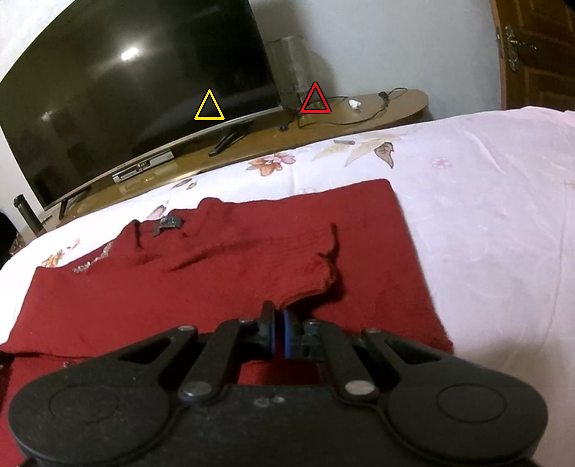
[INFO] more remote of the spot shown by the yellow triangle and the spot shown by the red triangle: the spot shown by the red triangle
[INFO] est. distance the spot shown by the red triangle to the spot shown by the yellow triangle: 41.7 cm
